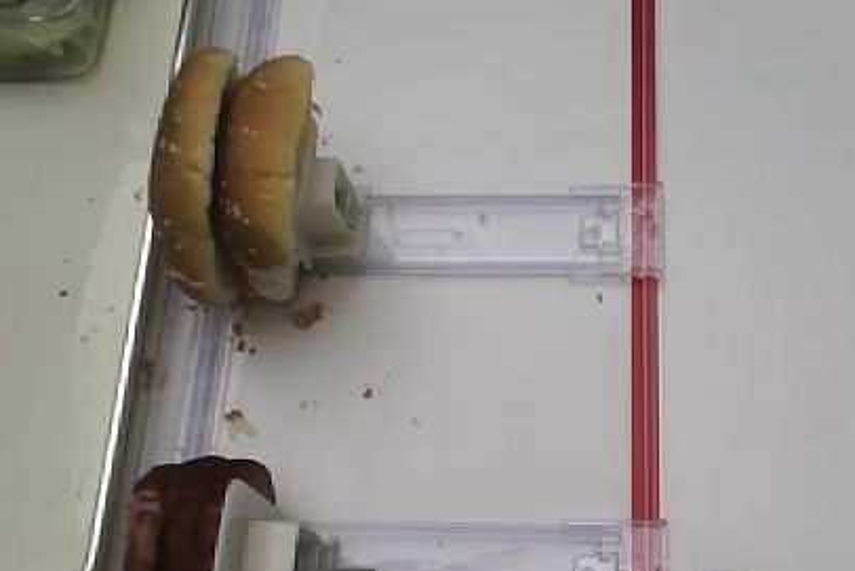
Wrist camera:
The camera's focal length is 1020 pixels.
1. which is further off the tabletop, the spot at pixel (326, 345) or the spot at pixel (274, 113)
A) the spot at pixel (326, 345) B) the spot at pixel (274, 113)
B
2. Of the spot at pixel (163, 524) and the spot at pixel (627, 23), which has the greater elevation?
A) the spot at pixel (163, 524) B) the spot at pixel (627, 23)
A
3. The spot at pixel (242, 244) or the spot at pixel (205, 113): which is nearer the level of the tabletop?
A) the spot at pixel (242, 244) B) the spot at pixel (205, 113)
A
